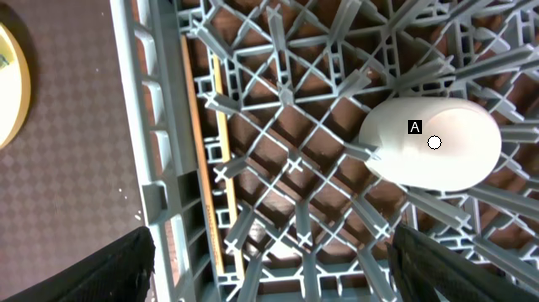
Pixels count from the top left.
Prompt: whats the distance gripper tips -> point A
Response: 129 millimetres.

